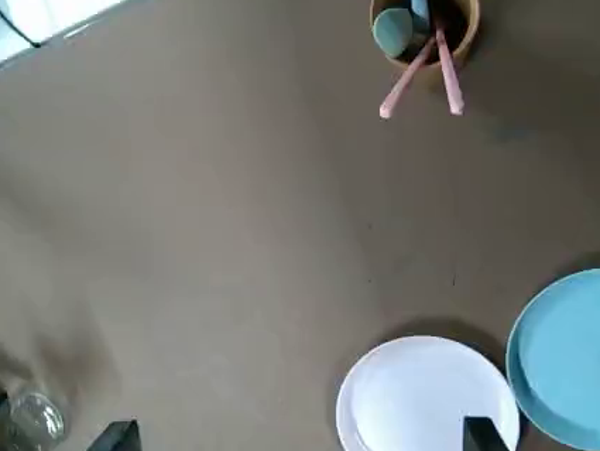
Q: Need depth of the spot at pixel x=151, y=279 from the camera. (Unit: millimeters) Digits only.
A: 618
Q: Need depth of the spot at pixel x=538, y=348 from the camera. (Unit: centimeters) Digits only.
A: 51.9
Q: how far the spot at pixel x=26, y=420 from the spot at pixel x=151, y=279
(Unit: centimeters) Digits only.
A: 26.0
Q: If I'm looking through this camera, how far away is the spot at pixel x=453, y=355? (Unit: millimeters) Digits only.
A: 538
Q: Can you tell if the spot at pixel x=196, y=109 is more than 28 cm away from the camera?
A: Yes
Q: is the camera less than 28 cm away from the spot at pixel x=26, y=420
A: No
